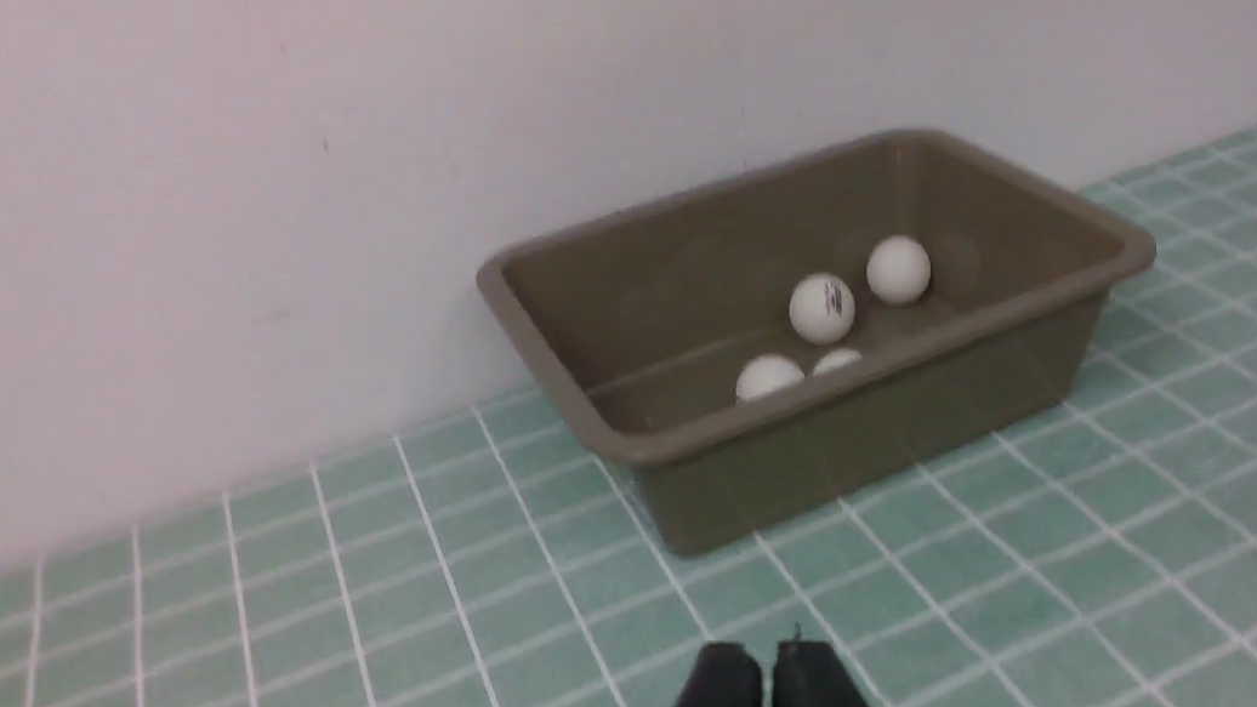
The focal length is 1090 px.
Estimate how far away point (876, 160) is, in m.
0.663
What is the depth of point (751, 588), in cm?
50.9
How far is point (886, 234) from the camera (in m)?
0.688
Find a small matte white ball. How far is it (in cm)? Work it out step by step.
Position in the image: (900, 262)
Edge pixels: (898, 235), (898, 304)
Size in pixels = 304 - 235 = 69 px
Actual size ≈ 4.2 cm
Depth = focal length × actual size / size in pixels = 1090 × 4.2 / 69 = 66.3 cm
